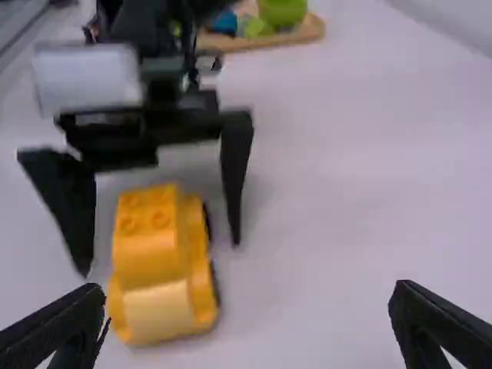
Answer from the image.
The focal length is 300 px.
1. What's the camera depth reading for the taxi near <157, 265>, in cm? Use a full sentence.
The distance between the lens and the taxi near <157, 265> is 15.0 centimetres.
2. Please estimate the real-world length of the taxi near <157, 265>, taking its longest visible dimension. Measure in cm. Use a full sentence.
The actual length of the taxi near <157, 265> is close to 8.6 centimetres.
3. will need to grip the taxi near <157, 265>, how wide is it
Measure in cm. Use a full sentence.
The taxi near <157, 265> is roughly 5.1 centimetres across.
